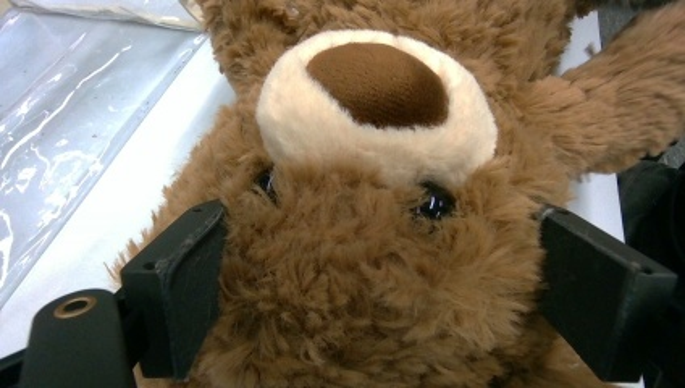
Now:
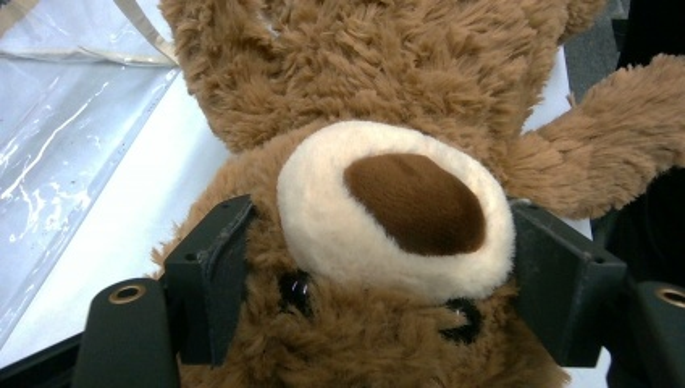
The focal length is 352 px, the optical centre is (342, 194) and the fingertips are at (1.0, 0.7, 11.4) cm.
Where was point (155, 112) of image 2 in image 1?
[181, 74]
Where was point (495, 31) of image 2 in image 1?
out of view
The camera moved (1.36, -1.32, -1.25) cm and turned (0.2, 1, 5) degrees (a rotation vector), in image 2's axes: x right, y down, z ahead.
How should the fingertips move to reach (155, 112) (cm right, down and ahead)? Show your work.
Match in image 1: (181, 74)
Lens distortion: small
Without the rotation = (181, 74) rotated by (-0.2, -1, -5) degrees = (164, 89)
Shift in y = 89 − 112 = -23 px
Pixels from centre = 89 − 194 = -105 px
Depth = (focal length × move down − pixels from centre × move ahead) / shift = (352 × (-1.32) − (-105) × (-1.25)) / (-23) = (-464.64 − 131.25) / (-23) = -595.89 / (-23) = 25.9 cm
Right of the camera ≈ -13.9 cm
Down from the camera ≈ -6.1 cm
Offset = (right, down, depth) − fingertips = (-13.9, -6.1, 25.9) − (1.0, 0.7, 11.4) = (-14.9, -6.8, 14.5) cm
Between the fingers? no
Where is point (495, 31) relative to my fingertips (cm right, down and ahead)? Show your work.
Match in image 1: out of view, so can't triangulate
Depth by eye ≈ 11.6 cm
Right of the camera = (x − centre x) × depth / focal length = (495 − 342) × 11.6 / 352 = 5.0 cm
Down from the camera = (y − centre y) × depth / focal length = (31 − 194) × 11.6 / 352 = -5.4 cm
Offset = (right, down, depth) − fingertips = (5.0, -5.4, 11.6) − (1.0, 0.7, 11.4) = (4.0, -6.1, 0.2) cm
Between the fingers? no
